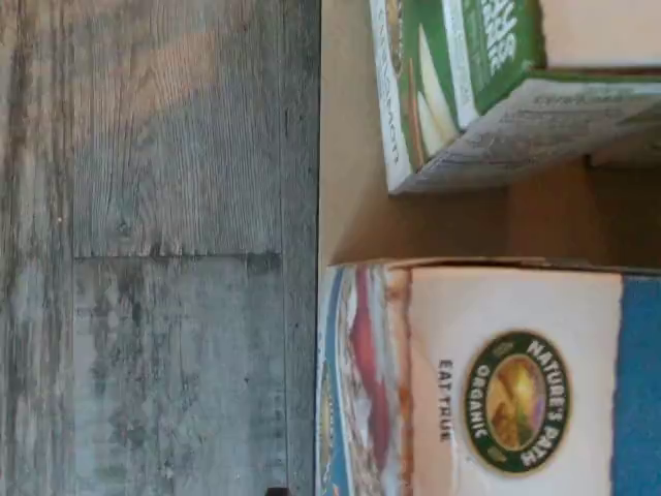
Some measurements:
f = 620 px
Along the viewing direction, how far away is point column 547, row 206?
around 32.6 centimetres

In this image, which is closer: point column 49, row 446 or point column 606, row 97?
point column 606, row 97

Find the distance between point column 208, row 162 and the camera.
around 40.3 centimetres

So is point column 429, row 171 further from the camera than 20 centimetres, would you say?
yep

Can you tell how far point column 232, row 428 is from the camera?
around 39.8 centimetres

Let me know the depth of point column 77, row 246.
around 39.9 centimetres

